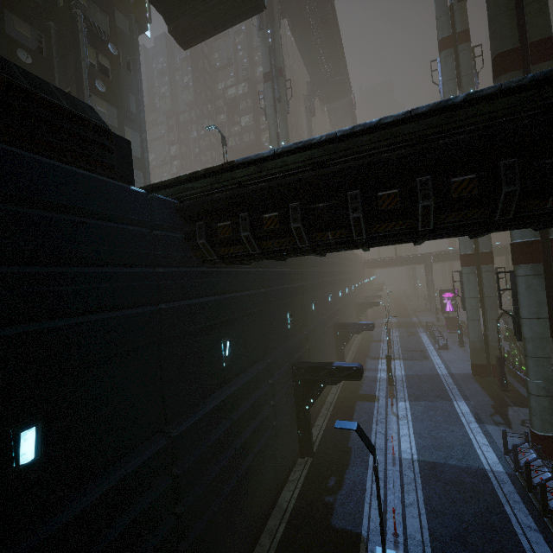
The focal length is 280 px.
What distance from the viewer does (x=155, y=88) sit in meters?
59.2

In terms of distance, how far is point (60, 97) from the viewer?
5.77m

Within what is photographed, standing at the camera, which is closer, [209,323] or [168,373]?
[168,373]

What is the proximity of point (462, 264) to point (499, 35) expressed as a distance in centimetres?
1505

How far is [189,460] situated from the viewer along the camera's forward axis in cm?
729

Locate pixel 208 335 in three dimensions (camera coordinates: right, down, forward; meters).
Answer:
(-2.15, 1.88, 8.77)

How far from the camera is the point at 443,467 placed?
42.6 ft

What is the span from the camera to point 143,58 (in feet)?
192

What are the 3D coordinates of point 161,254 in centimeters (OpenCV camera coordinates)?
(-291, -56, 697)

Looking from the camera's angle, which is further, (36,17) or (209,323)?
(36,17)

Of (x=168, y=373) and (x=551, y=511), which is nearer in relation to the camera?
(x=168, y=373)

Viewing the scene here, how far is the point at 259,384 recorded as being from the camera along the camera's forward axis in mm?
11203

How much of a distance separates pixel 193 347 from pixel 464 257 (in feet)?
76.5

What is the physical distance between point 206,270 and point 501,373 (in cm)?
2261

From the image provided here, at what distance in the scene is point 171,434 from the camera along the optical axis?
690 cm

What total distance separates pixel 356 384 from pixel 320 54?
4312 cm

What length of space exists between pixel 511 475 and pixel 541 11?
20780mm

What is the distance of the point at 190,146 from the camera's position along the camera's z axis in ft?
197

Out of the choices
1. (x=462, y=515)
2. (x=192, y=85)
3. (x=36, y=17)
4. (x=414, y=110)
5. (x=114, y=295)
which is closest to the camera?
(x=414, y=110)

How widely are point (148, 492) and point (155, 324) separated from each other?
12.2 feet

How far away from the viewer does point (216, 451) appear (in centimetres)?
827

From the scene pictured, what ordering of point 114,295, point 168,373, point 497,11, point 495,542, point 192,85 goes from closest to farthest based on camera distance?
point 114,295 < point 168,373 < point 495,542 < point 497,11 < point 192,85

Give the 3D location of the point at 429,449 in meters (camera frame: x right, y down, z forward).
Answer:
(7.90, 8.97, 14.32)
